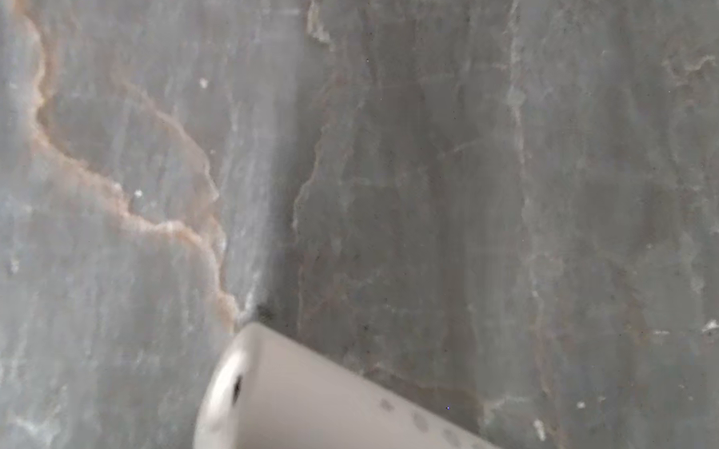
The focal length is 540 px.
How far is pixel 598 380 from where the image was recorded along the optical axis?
143 mm

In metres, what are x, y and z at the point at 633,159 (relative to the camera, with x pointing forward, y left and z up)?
(0.158, -0.071, 0.015)

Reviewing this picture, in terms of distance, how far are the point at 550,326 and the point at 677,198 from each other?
2.23 inches

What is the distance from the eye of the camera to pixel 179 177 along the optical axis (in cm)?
9.8

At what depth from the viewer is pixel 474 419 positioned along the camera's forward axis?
124 millimetres

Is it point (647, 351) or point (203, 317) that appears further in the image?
point (647, 351)

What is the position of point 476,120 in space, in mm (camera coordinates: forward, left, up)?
(134, -26, 22)

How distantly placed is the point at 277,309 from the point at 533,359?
0.214 feet

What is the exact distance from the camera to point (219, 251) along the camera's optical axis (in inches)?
3.94

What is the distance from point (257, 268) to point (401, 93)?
5.0 cm

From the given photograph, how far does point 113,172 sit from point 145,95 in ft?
0.05

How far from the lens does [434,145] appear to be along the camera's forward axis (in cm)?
12.8

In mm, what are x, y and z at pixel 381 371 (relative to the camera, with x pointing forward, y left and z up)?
(114, -4, -29)

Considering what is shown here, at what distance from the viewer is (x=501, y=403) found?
128 mm

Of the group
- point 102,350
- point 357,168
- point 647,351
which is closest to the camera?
point 102,350

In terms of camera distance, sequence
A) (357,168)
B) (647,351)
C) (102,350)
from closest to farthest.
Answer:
1. (102,350)
2. (357,168)
3. (647,351)

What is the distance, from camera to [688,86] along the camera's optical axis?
0.17 m

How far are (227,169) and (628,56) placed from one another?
0.387ft

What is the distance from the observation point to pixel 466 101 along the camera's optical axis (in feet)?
0.44

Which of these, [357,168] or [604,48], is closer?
[357,168]

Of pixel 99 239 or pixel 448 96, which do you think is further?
pixel 448 96

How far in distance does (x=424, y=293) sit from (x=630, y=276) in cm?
6.3

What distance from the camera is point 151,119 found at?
0.317 feet
